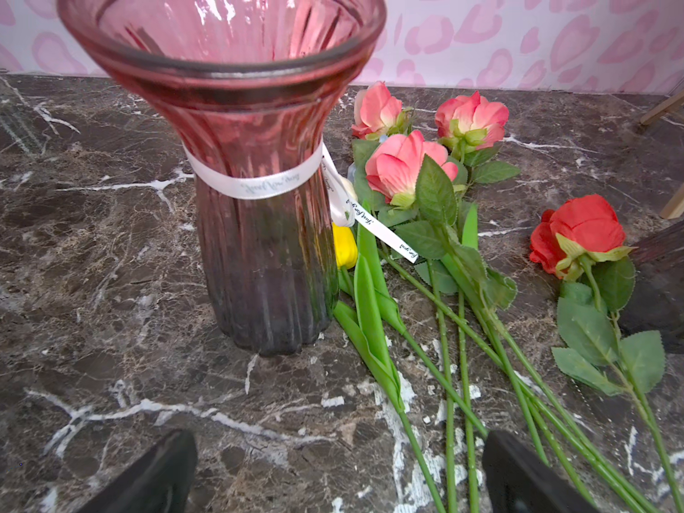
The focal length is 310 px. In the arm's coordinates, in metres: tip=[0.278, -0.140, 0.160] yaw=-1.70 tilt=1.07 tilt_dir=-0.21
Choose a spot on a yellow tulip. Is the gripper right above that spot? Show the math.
Yellow tulip: at (343, 237)
Where the gripper would land: (307, 472)
Error right in the image ≈ 0.022 m
Error up in the image ≈ 0.172 m
Image right, in the arm's axes = (cos(yaw), sin(yaw)) = (cos(-1.70), sin(-1.70)) = (-0.129, -0.992)
Image up, in the arm's axes = (-sin(yaw), cos(yaw)) = (0.992, -0.129)
Move = error right * image right + error up * image up = 0.022 * (-0.129, -0.992) + 0.172 * (0.992, -0.129) = (0.168, -0.044) m
Target = tip + move = (0.278, -0.140) + (0.168, -0.044) = (0.446, -0.184) m
Length of the move = sqrt(0.168^2 + (-0.044)^2) = 0.174 m
Lined up (within 0.02 m)? 0.174 >= 0.02, so no
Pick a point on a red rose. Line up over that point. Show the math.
Red rose: at (577, 230)
Where the gripper would land: (307, 472)
Error right in the image ≈ 0.251 m
Error up in the image ≈ 0.188 m
Image right, in the arm's axes = (cos(yaw), sin(yaw)) = (cos(-1.70), sin(-1.70)) = (-0.129, -0.992)
Image up, in the arm's axes = (-sin(yaw), cos(yaw)) = (0.992, -0.129)
Move = error right * image right + error up * image up = 0.251 * (-0.129, -0.992) + 0.188 * (0.992, -0.129) = (0.154, -0.273) m
Target = tip + move = (0.278, -0.140) + (0.154, -0.273) = (0.432, -0.413) m
Length of the move = sqrt(0.154^2 + (-0.273)^2) = 0.313 m
Lined up before moving (within 0.02 m)? 0.313 >= 0.02, so no
